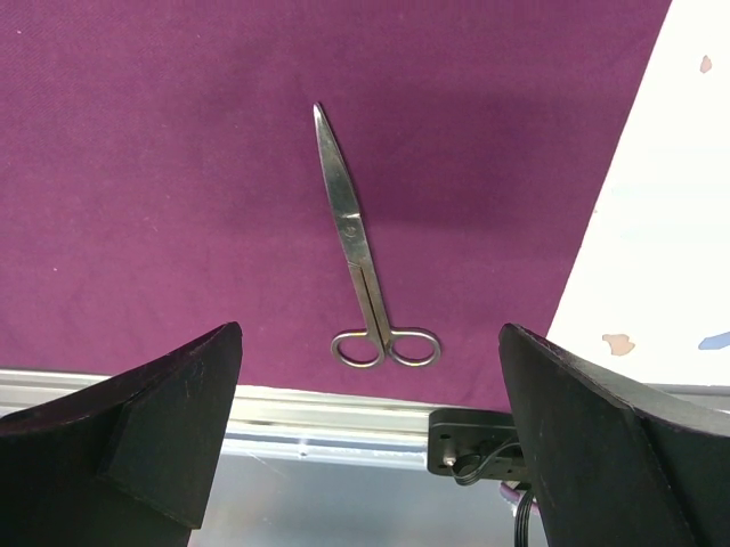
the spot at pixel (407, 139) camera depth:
0.143 m.
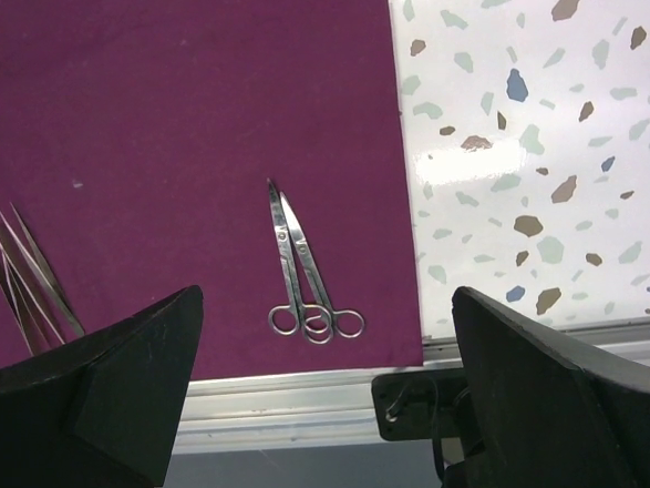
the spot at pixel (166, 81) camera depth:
0.303 m.
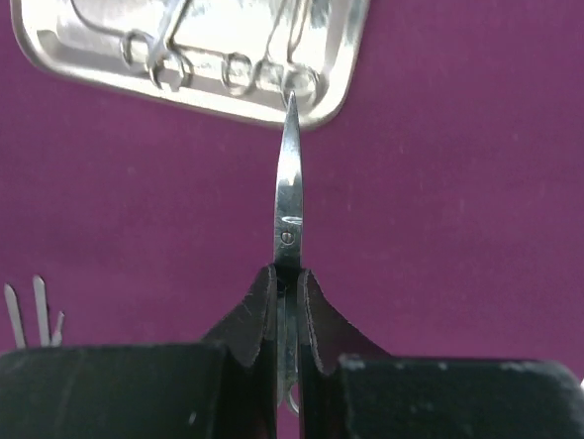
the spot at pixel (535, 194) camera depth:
0.243 m.
